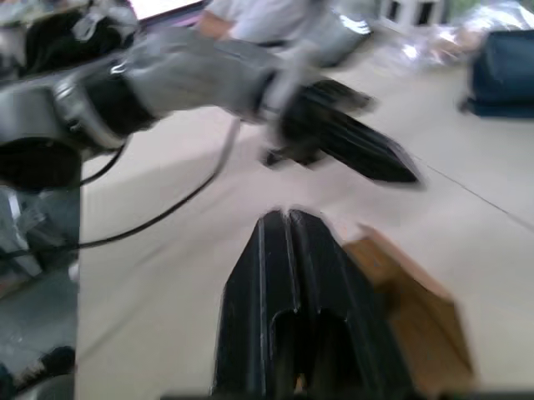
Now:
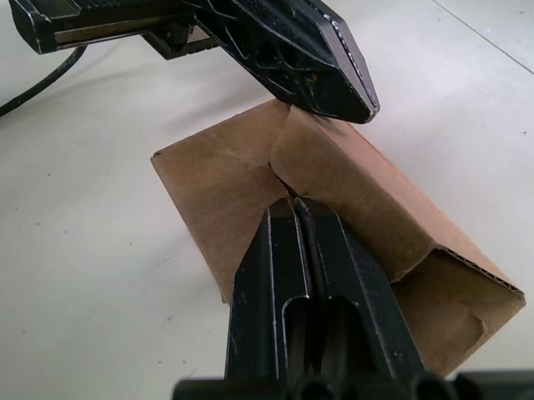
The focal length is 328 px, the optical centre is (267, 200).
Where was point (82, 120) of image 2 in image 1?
[194, 267]
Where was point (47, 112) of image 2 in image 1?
[172, 262]
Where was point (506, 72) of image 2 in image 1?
[484, 207]
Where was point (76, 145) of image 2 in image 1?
[192, 284]
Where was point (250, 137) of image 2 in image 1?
hidden
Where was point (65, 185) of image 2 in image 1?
[187, 311]
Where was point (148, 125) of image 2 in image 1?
hidden
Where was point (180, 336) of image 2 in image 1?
out of view
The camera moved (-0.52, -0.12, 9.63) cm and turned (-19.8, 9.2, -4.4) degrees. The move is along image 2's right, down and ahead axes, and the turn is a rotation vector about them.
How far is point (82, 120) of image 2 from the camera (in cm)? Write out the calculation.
In image 1: (194, 267)
Lens distortion: small
With the camera's turn undone = (194, 267) rotated by (19.8, -9.2, 4.4) degrees = (136, 145)
Parallax in x = 136 - 82 = 54 px
Pixels from centre = 136 - 267 = -131 px
Depth = (focal length · move right - pixels from centre · move ahead) / parallax = (328 · (-0.52) - (-131) · 9.63) / 54 = (-170.56 - (-1261.53)) / 54 = 1090.97 / 54 = 20.2 cm
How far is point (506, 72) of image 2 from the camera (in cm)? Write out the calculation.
In image 1: (484, 207)
Lens distortion: too large to triangulate
Estimated depth ≈ 21.0 cm
